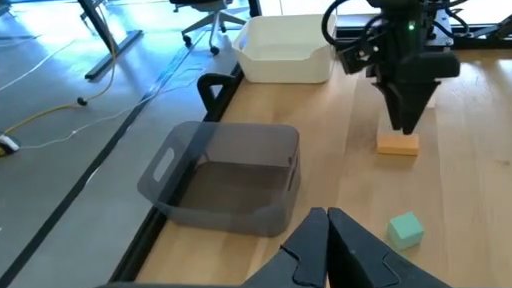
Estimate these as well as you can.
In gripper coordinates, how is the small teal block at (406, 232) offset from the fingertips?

right: 11.8 centimeters, down: 14.7 centimeters and forward: 23.6 centimeters

